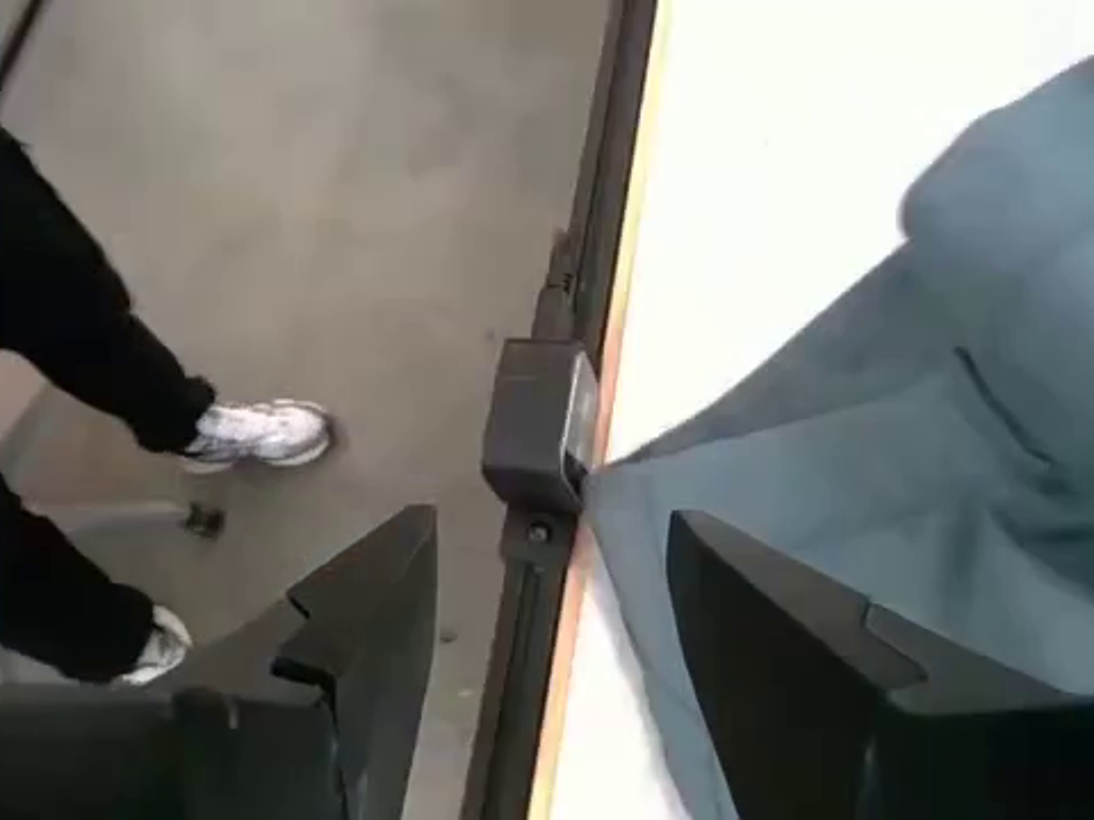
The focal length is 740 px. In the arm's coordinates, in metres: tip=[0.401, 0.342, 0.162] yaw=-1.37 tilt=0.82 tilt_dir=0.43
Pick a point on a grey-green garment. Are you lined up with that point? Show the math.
Grey-green garment: pixel (956, 452)
Going straight down, the gripper lands at: (625, 658)
Gap right in the picture ≈ 0.106 m
Gap up in the picture ≈ 0.055 m
Picture right, in the arm's axes = (cos(yaw), sin(yaw)) = (cos(-1.37), sin(-1.37)) = (0.199, -0.980)
Picture up, in the arm's axes = (-sin(yaw), cos(yaw)) = (0.980, 0.199)
Move = gap right × picture right + gap up × picture up = 0.106 × (0.199, -0.980) + 0.055 × (0.980, 0.199) = (0.075, -0.093) m
New position = tip + move = (0.401, 0.342) + (0.075, -0.093) = (0.476, 0.249) m
Length of the move = √(0.075² + (-0.093)²) = 0.119 m
Lined up (within 0.02 m)? 0.119 ≥ 0.02, so no
